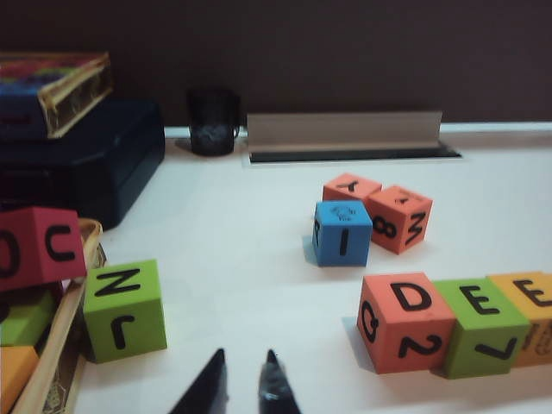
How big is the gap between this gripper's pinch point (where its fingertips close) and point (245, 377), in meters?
0.207

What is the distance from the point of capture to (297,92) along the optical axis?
2.344 feet

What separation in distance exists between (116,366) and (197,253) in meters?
0.149

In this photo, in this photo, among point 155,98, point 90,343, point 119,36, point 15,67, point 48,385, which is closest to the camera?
point 48,385

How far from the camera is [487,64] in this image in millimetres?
739

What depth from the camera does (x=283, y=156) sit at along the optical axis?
0.674 m

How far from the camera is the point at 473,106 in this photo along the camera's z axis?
2.555 ft

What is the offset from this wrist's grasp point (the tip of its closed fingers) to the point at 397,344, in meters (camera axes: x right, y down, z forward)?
(0.089, 0.058, 0.181)

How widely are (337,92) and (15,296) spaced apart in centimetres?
60.1

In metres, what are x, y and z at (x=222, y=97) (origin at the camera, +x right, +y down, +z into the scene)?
(-0.099, -0.180, 0.636)

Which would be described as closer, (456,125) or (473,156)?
(473,156)

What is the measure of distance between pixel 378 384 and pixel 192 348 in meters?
0.141

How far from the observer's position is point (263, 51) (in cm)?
67.1

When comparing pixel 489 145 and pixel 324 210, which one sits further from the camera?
pixel 489 145

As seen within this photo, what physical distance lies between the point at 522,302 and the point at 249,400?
208 mm

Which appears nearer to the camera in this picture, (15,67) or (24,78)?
(24,78)

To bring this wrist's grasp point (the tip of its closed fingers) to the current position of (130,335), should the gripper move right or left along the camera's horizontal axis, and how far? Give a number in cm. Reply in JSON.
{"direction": "left", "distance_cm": 10.2}

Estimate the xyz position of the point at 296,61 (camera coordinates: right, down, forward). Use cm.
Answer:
(2.2, -25.6, 68.7)

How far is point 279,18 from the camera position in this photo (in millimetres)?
649

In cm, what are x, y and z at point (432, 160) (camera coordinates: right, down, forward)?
(25.5, -8.1, 67.2)

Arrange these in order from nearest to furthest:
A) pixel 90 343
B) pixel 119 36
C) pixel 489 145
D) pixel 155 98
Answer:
pixel 90 343 < pixel 119 36 < pixel 155 98 < pixel 489 145

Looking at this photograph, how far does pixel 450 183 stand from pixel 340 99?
0.261m

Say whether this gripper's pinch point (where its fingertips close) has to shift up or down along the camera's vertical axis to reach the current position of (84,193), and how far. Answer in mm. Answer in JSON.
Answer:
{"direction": "up", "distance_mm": 53}

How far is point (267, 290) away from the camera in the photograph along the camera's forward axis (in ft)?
1.206

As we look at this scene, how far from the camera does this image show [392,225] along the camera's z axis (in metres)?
0.418

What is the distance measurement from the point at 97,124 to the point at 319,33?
39.3 cm

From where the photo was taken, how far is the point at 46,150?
1.359ft
